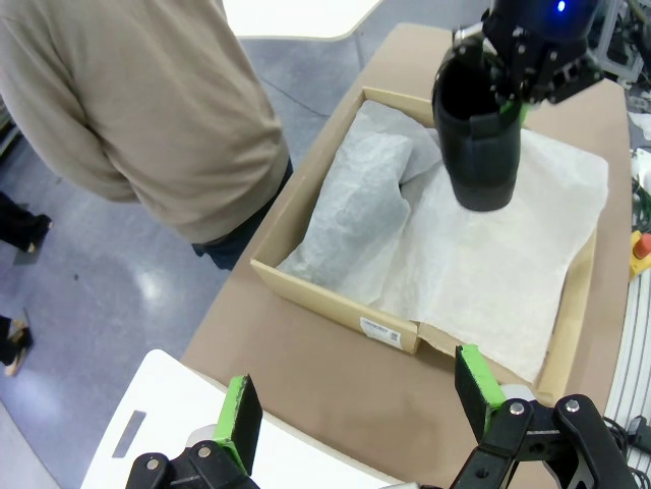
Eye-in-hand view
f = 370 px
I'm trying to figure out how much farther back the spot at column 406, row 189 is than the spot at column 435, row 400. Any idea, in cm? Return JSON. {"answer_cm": 7.6}
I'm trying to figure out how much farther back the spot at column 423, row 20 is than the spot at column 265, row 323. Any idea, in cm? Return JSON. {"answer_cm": 168.2}
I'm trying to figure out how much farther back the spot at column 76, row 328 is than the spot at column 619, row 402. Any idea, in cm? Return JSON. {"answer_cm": 128.9}
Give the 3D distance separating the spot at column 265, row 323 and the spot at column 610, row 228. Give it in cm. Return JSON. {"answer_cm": 58.0}
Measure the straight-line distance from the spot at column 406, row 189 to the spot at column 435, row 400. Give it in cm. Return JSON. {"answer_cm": 29.0}
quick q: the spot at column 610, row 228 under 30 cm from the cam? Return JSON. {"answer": false}
